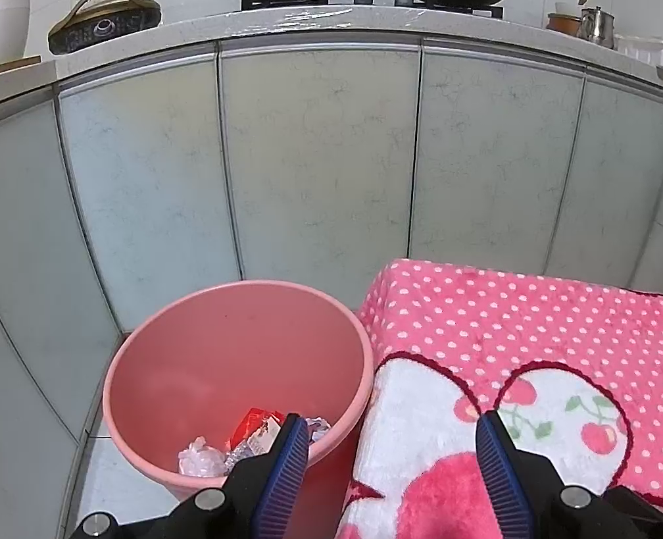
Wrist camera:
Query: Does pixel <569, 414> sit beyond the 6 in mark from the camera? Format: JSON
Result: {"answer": true}
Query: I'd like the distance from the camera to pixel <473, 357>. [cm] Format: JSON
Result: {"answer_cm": 30.5}
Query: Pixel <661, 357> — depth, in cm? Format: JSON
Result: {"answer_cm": 28.3}
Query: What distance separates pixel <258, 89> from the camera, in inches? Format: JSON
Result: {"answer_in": 29.0}
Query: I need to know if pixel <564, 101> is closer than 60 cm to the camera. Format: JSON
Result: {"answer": false}
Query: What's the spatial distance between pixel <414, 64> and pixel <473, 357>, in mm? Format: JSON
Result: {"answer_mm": 642}
